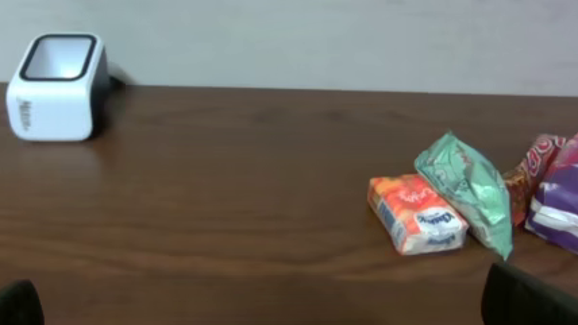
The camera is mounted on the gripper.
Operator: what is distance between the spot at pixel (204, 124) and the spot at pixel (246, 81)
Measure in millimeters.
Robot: 115 mm
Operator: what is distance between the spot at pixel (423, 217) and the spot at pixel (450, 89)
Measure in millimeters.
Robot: 331 mm
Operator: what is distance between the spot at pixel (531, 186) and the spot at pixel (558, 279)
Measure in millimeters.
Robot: 93 mm
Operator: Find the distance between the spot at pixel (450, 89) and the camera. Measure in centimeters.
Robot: 62.9 cm
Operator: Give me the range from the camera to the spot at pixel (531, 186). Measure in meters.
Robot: 0.411 m
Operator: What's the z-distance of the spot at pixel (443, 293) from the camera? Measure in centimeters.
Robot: 32.6 cm
